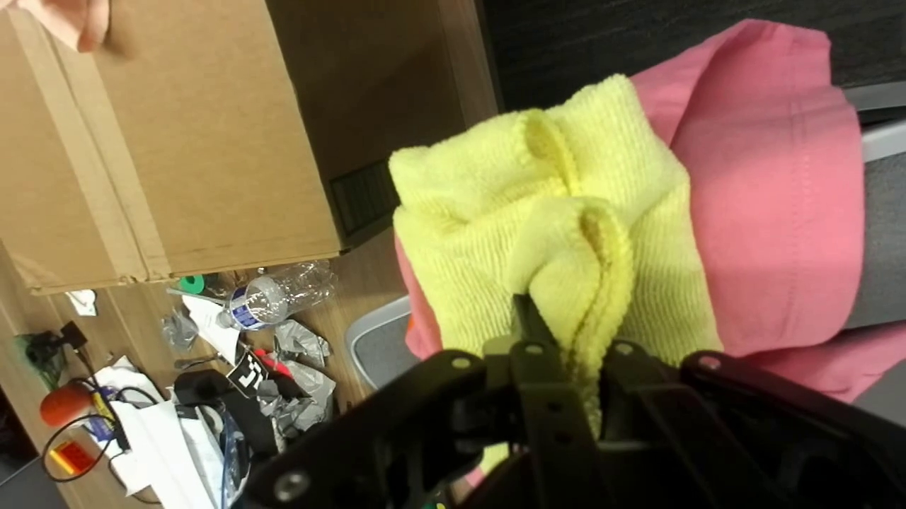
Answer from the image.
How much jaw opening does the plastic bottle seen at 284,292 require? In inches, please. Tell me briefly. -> The plastic bottle seen at 284,292: about 2.6 inches.
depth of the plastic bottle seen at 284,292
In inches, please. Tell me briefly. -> 26.6 inches.
